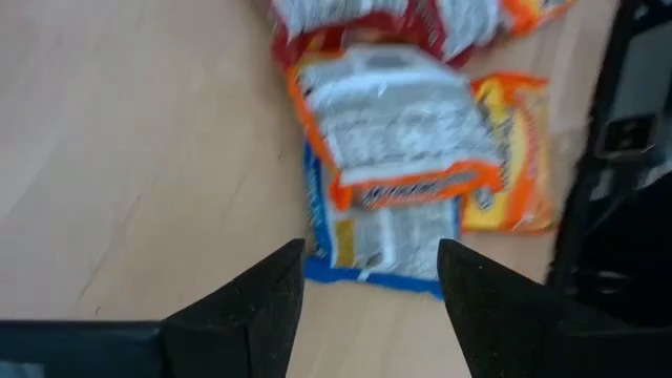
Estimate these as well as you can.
<question>Would moving the gripper leftward in the image take it from the blue packet at pixel (376,245) toward the orange-edged packet at pixel (515,210)?</question>
<answer>no</answer>
<question>Which way would a fan aimed from the blue packet at pixel (376,245) at the orange-edged packet at pixel (515,210) push the air, right or left as seen by the camera?</question>
<answer>right</answer>
